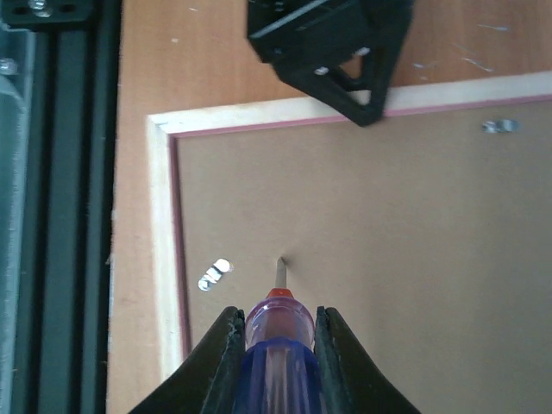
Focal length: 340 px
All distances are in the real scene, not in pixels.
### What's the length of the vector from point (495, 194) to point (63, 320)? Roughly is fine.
300mm

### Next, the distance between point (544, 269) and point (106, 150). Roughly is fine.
303mm

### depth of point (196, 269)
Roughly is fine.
226mm

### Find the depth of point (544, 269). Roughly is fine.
210mm

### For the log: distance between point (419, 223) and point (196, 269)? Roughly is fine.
149mm

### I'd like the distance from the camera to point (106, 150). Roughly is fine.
241mm

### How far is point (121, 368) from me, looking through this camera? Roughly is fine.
224mm

